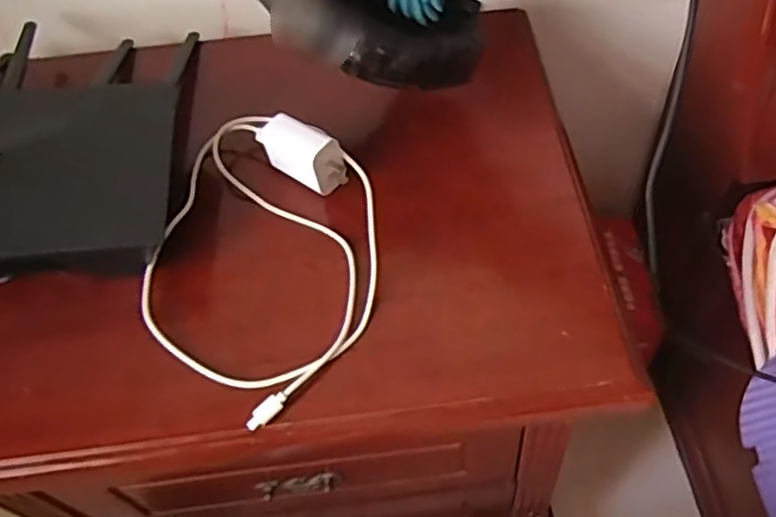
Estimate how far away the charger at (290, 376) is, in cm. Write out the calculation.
Edges: (357, 161), (172, 356)
True size ≈ 18.7 cm
Apparent size = √((357 - 172)² + (356 - 161)²) = 269 px
Focal length ≈ 670 px
Depth = focal length · true size / apparent size = 670 · 18.7 / 269 = 46.6 cm
